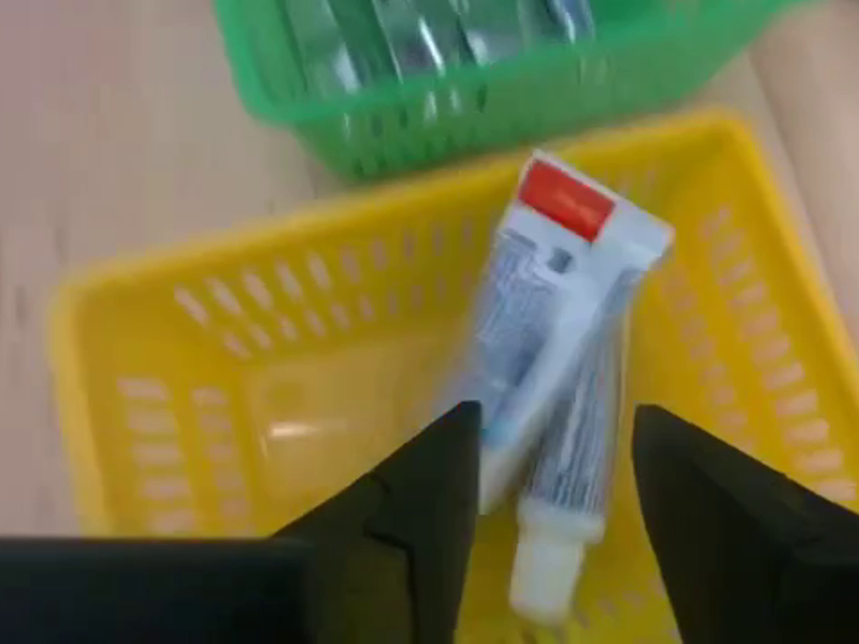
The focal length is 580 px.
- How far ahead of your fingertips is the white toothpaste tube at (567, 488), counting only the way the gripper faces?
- Approximately 0.021 m
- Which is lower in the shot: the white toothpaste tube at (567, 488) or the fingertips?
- The white toothpaste tube at (567, 488)
